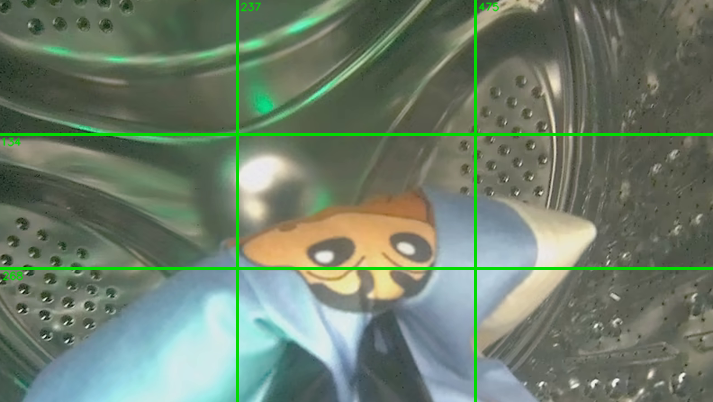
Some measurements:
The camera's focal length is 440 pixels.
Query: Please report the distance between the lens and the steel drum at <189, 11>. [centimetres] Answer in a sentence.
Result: The estimated depth of the steel drum at <189, 11> from the camera is 29.8 cm.
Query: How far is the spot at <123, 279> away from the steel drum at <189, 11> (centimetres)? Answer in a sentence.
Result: The Euclidean distance from the spot at <123, 279> to the steel drum at <189, 11> measures 19.9 cm.
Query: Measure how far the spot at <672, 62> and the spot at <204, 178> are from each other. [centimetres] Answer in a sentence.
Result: The vector from the spot at <672, 62> to the spot at <204, 178> has a length of 31.6 cm.
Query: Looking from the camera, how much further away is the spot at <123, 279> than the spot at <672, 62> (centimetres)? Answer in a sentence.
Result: The distance from the camera to the spot at <123, 279> exceeds that to the spot at <672, 62> by 5.1 cm.
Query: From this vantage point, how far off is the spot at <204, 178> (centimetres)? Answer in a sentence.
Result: Relative to the camera, the spot at <204, 178> sits at a depth of 31.2 cm.
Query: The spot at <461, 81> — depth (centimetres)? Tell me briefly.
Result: The depth of the spot at <461, 81> is 33.3 cm.
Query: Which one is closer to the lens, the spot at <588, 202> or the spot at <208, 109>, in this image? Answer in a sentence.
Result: From the camera's viewpoint, the closer of the spot at <588, 202> and the spot at <208, 109> is the spot at <208, 109>.
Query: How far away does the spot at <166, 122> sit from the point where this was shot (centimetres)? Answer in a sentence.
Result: The distance between the lens and the spot at <166, 122> is 30.3 cm.
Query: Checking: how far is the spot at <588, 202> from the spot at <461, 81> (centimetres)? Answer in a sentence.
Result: The vector from the spot at <588, 202> to the spot at <461, 81> has a length of 14.4 cm.
